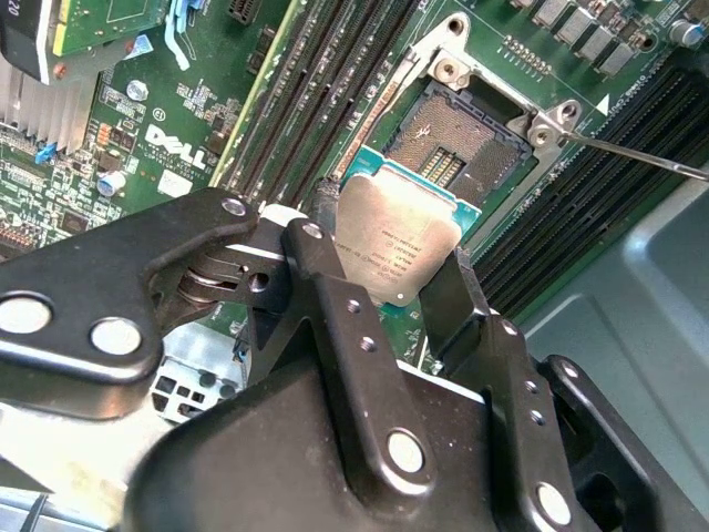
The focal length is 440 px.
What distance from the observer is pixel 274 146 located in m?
0.179

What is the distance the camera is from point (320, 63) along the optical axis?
0.161 m

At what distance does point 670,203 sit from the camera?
19.0 centimetres

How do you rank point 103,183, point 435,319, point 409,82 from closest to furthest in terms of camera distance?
1. point 435,319
2. point 409,82
3. point 103,183

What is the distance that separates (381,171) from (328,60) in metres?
0.055

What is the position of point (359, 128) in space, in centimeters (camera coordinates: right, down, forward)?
(0.2, -5.5, 17.7)

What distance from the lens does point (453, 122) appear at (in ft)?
0.561

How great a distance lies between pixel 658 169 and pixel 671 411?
96 millimetres

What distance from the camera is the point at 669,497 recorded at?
8.4cm

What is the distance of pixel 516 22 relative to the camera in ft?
0.503

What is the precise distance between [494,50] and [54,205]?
0.665 ft

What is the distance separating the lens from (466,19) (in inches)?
6.01

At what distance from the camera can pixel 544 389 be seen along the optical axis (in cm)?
9.6

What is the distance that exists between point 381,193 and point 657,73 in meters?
0.117

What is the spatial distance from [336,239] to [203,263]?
0.054m

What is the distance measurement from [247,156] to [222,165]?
0.029m

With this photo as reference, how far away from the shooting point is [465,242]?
0.672ft

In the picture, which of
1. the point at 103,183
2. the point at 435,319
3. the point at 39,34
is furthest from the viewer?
the point at 103,183

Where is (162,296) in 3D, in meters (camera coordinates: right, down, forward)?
(-0.038, 0.006, 0.086)

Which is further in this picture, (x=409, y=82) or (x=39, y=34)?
(x=409, y=82)

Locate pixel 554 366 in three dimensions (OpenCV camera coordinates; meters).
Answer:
(0.052, 0.026, 0.112)

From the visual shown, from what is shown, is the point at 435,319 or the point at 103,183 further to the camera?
the point at 103,183

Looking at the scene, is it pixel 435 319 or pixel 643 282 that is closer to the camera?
pixel 435 319
